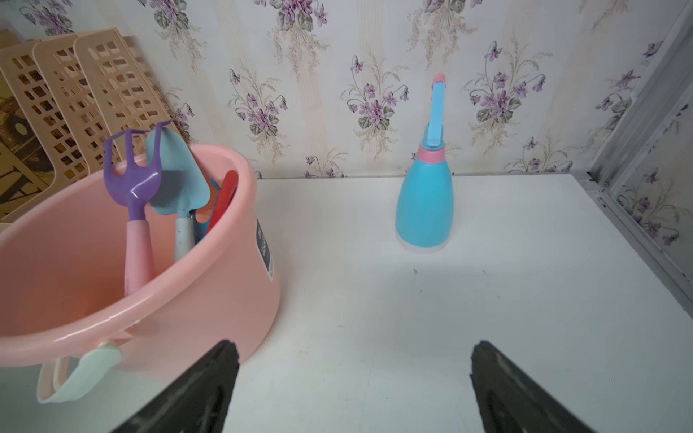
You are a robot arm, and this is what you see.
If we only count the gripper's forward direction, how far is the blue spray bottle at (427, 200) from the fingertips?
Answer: Roughly 0.232 m ahead of the tips.
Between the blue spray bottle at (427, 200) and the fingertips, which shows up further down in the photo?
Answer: In the photo, the fingertips appear further down.
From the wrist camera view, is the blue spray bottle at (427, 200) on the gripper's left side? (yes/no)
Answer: no
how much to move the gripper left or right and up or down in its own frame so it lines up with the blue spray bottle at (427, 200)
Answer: Move the gripper 0.100 m to the right and 0.039 m down.
